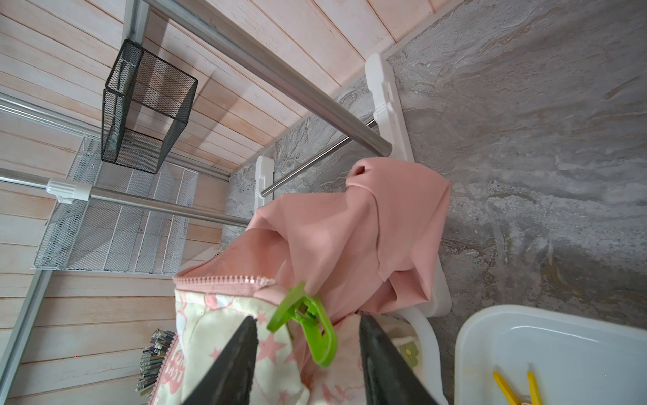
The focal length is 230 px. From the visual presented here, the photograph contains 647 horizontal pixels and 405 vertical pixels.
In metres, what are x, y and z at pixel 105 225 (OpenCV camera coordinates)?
(-0.566, 0.066, 0.626)

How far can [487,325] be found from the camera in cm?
20.3

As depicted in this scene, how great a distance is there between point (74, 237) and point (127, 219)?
0.12m

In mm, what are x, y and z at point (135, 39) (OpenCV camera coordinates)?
(-319, -274, 413)

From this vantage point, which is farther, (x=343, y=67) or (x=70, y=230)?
(x=70, y=230)

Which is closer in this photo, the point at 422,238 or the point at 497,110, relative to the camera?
the point at 422,238

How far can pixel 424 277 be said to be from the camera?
7.35 inches

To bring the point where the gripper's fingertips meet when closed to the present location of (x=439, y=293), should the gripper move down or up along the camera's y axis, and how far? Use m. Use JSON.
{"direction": "down", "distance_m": 0.047}

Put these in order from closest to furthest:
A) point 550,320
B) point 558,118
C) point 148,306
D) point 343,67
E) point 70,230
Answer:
1. point 550,320
2. point 558,118
3. point 343,67
4. point 70,230
5. point 148,306

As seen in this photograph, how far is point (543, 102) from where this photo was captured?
245mm

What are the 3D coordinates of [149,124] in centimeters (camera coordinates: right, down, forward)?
(-47.3, -20.7, 66.5)

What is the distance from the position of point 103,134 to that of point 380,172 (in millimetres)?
627

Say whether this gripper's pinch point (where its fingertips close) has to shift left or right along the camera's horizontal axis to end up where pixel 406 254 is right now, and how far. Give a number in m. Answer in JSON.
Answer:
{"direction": "right", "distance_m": 0.077}

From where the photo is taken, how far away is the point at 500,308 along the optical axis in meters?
0.19

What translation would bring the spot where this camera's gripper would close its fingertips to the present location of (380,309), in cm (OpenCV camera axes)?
(6.1, 3.9, 10.2)

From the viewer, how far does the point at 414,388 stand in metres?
0.06

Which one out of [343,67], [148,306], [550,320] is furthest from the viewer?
[148,306]

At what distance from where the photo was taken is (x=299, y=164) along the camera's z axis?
0.57m

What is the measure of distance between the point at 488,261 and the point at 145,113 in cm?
80.5

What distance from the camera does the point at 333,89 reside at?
54.2cm

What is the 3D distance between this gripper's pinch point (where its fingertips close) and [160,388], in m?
0.16

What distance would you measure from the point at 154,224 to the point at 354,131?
705 mm

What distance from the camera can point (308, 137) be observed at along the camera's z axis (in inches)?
22.36

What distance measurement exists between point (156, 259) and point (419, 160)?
0.75 m

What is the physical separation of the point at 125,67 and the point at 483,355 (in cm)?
64.4

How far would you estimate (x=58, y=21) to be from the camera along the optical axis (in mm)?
442

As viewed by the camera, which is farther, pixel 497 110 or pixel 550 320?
pixel 497 110
